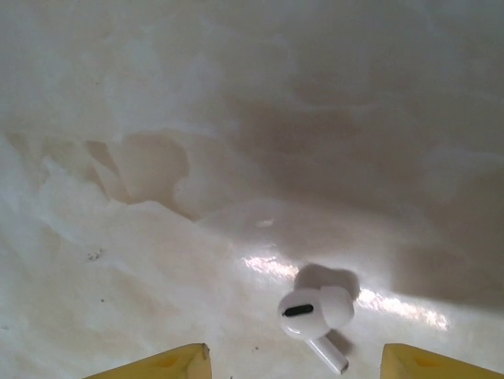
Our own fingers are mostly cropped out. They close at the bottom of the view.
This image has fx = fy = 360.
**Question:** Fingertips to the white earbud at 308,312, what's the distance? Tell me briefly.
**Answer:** Approximately 0.7 inches.

